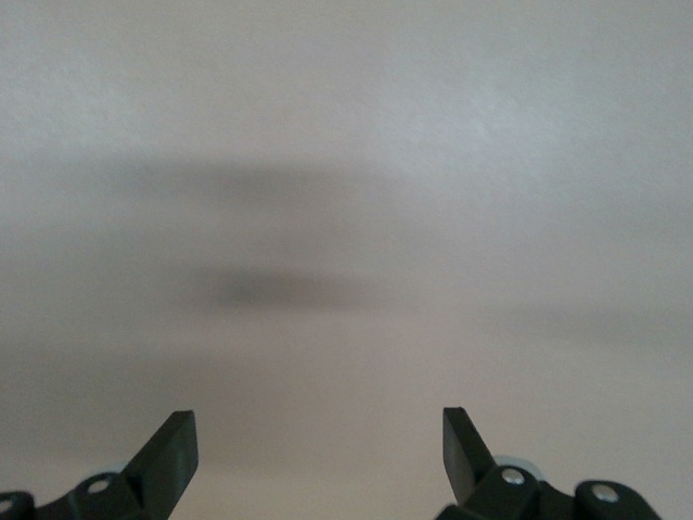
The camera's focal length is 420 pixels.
How far into the scene is pixel (328, 498), counting from the camera, in meters?
0.423 m
Q: distance between pixel (508, 441) and pixel (486, 352), in meters?
0.097 m
Is the gap between the camera and pixel (331, 290) smaller than 0.19 m?
no
Pixel (508, 441) — depth, in meters?
0.396 m
From pixel (208, 459), how far is pixel (328, 498), in meters?
0.127 m
In this photo, does pixel (486, 352) lie less than 0.27 m from the point the shot was taken from?
no
